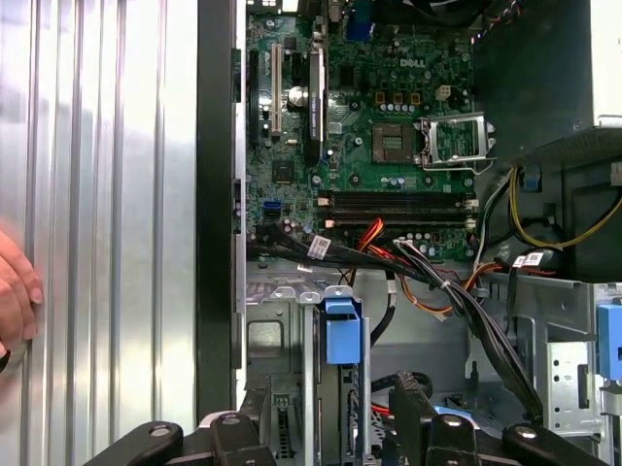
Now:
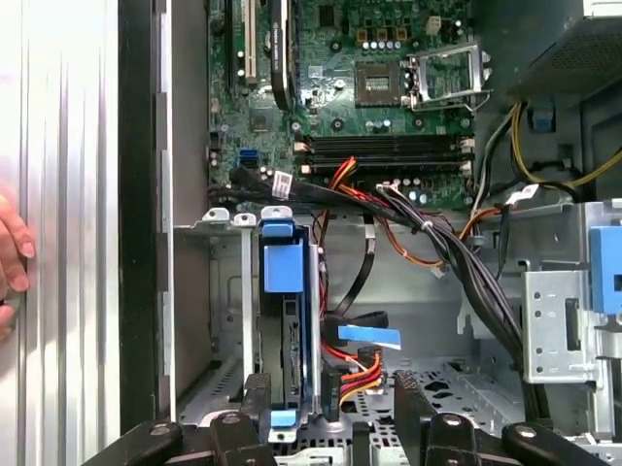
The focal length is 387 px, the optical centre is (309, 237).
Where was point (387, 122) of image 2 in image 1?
[401, 180]
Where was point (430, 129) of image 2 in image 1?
[437, 187]
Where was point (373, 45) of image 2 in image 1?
[390, 107]
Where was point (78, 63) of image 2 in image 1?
[92, 102]
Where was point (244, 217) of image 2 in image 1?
[309, 296]
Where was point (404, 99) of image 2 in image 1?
[416, 159]
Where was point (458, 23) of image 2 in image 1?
[464, 93]
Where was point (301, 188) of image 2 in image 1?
[336, 251]
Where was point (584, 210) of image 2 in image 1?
[592, 290]
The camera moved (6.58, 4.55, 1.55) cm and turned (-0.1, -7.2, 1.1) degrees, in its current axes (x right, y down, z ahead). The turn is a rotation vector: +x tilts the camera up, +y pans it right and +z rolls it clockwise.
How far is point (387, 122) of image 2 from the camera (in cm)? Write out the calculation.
Same point in image 1: (401, 180)
Lens distortion: small
Without the rotation = (401, 180) rotated by (0.1, 7.2, -1.1) degrees = (453, 175)
Parallax in x = 453 − 387 = 66 px
Pixels from centre = 453 − 309 = 144 px
Depth = (focal length × move right − pixels from centre × move ahead) / parallax = (387 × 6.58 − 144 × 1.55) / 66 = (2546.46 − 223.2) / 66 = 2323.26 / 66 = 35.2 cm
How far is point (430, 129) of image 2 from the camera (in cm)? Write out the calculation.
Same point in image 1: (437, 187)
Lens distortion: small
Without the rotation = (437, 187) rotated by (0.1, 7.2, -1.1) degrees = (493, 181)
Parallax in x = 493 − 430 = 63 px
Pixels from centre = 493 − 309 = 184 px
Depth = (focal length × move right − pixels from centre × move ahead) / parallax = (387 × 6.58 − 184 × 1.55) / 63 = (2546.46 − 285.2) / 63 = 2261.26 / 63 = 35.9 cm
